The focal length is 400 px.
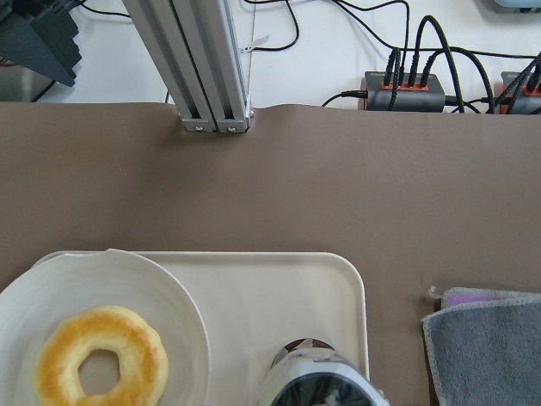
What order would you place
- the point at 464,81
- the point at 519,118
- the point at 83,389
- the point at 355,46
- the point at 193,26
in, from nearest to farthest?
the point at 193,26
the point at 83,389
the point at 519,118
the point at 464,81
the point at 355,46

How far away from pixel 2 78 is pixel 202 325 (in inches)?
19.21

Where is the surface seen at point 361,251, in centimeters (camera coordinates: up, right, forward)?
(-4.5, 8.4, 36.5)

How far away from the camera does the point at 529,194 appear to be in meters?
0.372

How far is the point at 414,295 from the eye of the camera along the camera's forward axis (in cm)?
35.2

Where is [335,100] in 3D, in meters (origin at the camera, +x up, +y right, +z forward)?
(0.134, 0.085, 0.518)

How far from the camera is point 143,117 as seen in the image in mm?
416

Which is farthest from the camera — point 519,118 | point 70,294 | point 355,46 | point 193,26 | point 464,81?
point 355,46

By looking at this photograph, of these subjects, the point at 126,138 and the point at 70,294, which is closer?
the point at 70,294

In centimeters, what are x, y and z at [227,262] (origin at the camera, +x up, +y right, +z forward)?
(-5.5, -3.9, 36.5)

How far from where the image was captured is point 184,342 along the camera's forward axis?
1.121ft

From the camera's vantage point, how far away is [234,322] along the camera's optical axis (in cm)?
35.1

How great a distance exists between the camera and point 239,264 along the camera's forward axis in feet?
1.196

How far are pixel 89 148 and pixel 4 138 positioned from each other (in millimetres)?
96

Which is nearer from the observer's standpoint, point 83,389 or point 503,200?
point 83,389

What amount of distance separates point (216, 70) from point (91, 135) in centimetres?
18.1

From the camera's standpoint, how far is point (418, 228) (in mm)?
369

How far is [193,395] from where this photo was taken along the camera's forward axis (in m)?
0.326

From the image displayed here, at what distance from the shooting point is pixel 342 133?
15.72 inches

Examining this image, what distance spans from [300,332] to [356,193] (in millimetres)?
139

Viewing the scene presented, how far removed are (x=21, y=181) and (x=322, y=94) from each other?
0.366 m

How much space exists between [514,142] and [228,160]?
0.925ft

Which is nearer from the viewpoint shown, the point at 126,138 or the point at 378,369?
the point at 378,369
